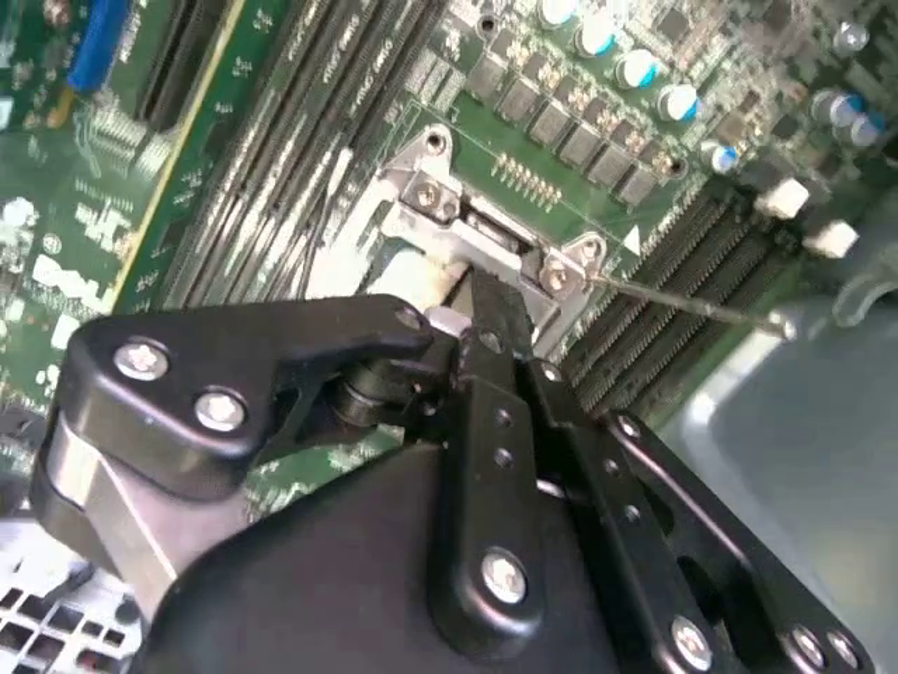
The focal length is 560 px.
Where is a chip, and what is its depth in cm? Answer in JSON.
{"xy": [612, 164], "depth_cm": 15.4}
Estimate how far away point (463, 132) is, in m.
0.156
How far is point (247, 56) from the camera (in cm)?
13.3
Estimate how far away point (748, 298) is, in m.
0.177
